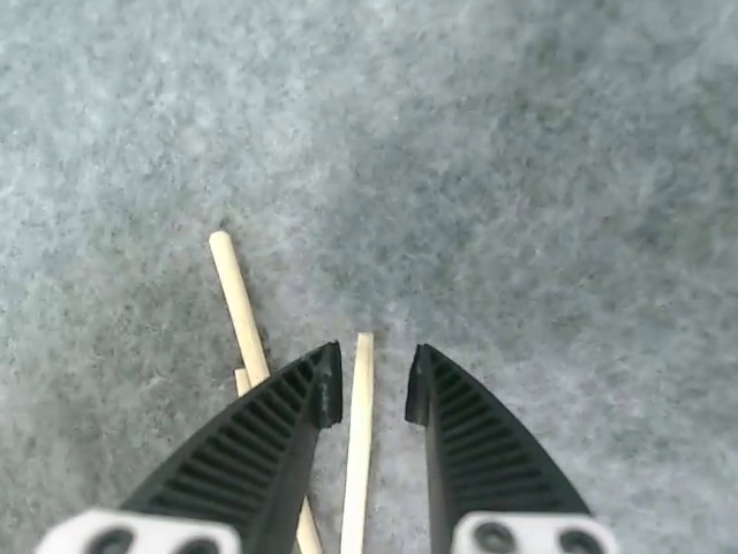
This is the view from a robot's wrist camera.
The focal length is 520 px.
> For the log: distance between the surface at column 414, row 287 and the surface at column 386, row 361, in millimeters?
22 millimeters
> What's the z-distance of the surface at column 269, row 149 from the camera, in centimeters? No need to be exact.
15 centimeters
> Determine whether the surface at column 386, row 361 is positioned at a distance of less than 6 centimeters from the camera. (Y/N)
N
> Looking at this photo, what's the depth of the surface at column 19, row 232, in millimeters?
188 millimeters
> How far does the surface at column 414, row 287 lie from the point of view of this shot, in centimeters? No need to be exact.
14 centimeters
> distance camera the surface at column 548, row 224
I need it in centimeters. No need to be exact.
13 centimeters
